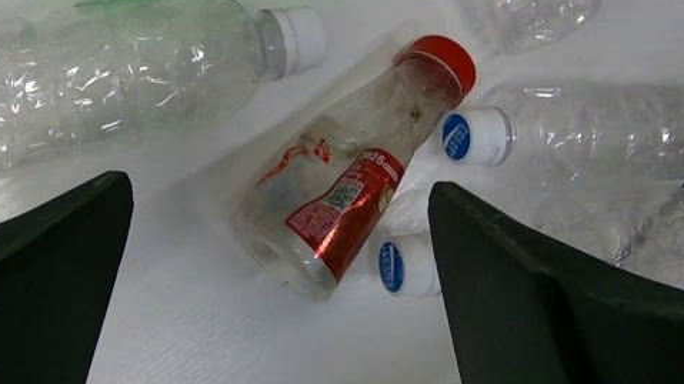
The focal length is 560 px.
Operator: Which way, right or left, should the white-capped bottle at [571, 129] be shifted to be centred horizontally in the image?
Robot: left
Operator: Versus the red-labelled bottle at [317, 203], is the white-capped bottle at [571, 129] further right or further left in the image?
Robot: right
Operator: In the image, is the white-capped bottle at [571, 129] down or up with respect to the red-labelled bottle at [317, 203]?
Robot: up
